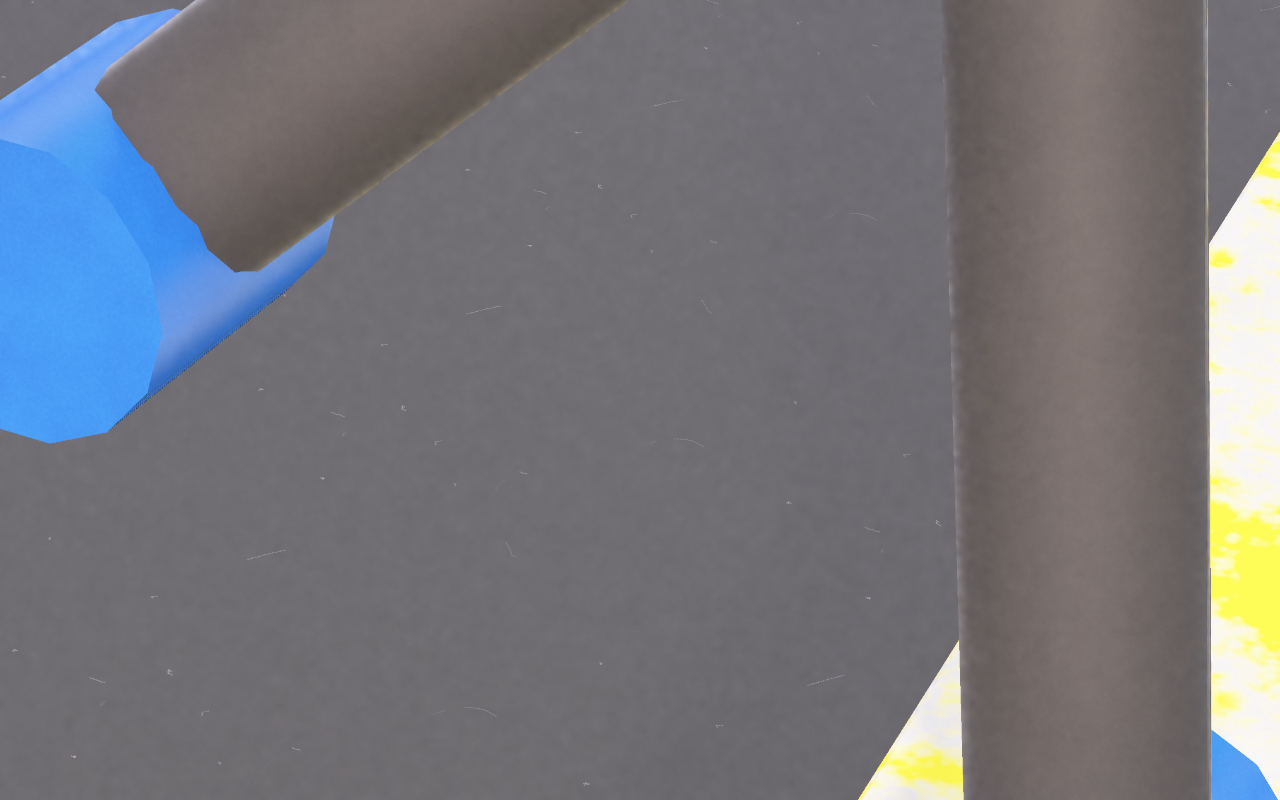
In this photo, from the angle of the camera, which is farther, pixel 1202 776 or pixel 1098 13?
pixel 1202 776

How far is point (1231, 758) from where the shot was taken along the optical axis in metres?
1.243

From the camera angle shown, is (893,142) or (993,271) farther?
(893,142)

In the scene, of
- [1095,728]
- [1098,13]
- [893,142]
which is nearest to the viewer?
[1098,13]

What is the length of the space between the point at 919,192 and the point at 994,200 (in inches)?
104.59

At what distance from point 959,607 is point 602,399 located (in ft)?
7.540

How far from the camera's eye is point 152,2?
4020 millimetres

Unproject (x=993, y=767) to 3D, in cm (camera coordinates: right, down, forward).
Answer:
(7.9, 8.2, 120.0)

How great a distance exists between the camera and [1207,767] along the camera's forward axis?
47.56 inches

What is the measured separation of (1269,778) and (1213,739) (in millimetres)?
244

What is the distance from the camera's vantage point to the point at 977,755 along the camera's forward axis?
120.4 cm

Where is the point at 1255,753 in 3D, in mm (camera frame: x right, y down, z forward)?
(171, 98, 1496)

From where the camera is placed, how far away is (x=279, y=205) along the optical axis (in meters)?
1.176

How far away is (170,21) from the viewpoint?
1.191 metres

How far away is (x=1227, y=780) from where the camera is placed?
1236 millimetres

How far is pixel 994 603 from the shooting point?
118.0 cm

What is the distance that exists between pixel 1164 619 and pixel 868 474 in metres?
2.244

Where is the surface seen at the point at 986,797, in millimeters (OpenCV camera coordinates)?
(78, 89, 1205)

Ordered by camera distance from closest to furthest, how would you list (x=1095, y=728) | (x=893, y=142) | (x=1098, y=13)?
(x=1098, y=13)
(x=1095, y=728)
(x=893, y=142)

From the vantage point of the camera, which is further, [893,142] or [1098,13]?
[893,142]

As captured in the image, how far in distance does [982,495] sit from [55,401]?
20.6 cm

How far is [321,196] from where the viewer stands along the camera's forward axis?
1.177 meters

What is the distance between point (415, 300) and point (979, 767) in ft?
7.936
